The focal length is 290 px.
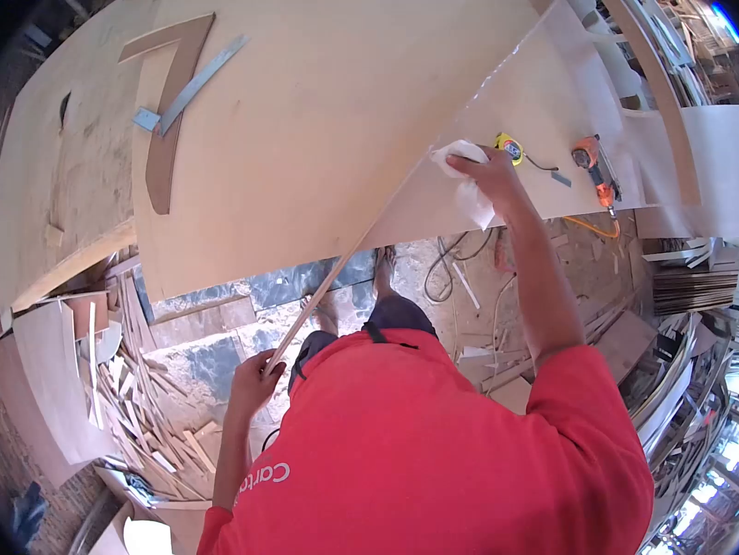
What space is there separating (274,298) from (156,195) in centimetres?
96.5

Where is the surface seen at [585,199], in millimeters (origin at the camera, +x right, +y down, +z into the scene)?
(588, -221, 590)

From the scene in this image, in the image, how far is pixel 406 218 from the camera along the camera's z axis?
0.514 metres

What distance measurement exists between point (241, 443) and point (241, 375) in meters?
0.122

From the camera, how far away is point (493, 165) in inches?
14.91

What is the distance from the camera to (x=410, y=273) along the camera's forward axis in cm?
146.0

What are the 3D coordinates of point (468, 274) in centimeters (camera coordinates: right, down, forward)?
(55.5, -1.8, 152.3)

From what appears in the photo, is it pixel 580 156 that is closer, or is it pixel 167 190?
pixel 167 190

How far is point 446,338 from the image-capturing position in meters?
1.539

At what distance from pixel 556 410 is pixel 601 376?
0.308 feet

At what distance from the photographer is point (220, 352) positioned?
1.345m

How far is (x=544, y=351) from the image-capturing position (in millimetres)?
350

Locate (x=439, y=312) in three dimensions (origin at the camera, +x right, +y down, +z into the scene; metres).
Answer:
(0.379, 0.186, 1.501)

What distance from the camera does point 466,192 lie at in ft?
1.343

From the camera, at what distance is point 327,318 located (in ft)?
4.560

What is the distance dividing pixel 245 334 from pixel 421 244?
1033 mm

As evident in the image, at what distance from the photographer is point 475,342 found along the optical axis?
61.61 inches

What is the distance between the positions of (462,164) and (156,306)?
1.646 m

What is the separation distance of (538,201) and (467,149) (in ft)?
1.040
